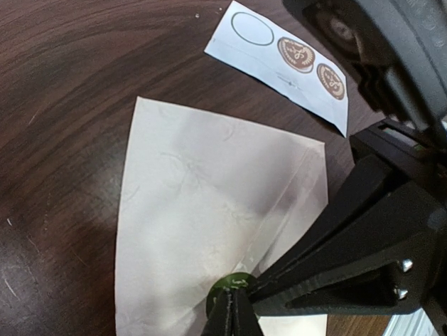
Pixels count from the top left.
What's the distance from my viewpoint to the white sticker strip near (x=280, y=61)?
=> ~5.8 in
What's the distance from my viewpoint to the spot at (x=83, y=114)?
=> ~3.6 in
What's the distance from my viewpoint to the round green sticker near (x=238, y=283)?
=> ~3.8 in
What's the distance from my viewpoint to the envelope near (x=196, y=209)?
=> ~4.0 in
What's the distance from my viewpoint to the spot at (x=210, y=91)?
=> ~4.7 in
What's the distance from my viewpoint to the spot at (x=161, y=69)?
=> ~4.4 in
